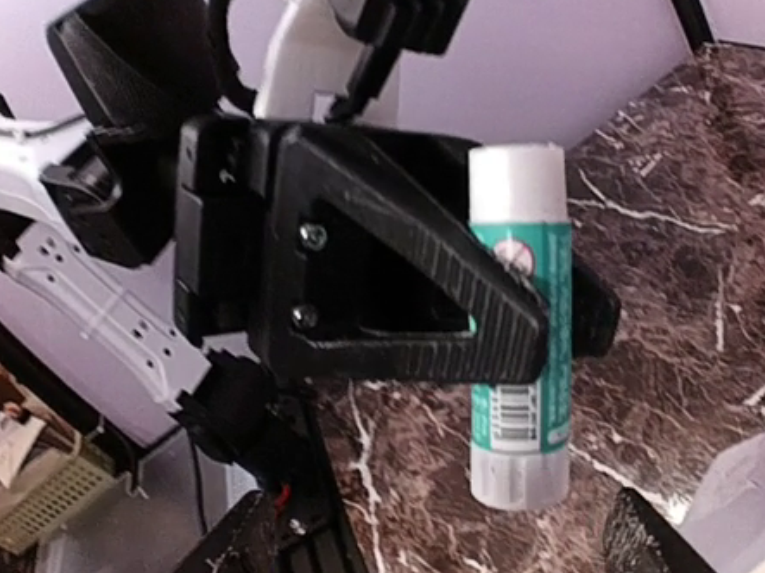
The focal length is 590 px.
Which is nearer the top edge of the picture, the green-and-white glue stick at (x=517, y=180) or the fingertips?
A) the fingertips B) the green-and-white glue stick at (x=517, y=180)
B) the green-and-white glue stick at (x=517, y=180)
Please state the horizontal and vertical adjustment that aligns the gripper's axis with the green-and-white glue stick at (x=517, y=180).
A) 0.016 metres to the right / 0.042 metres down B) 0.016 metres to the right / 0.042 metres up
B) 0.016 metres to the right / 0.042 metres up
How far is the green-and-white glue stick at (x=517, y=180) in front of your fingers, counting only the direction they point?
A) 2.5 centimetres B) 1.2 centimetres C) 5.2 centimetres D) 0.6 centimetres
C) 5.2 centimetres
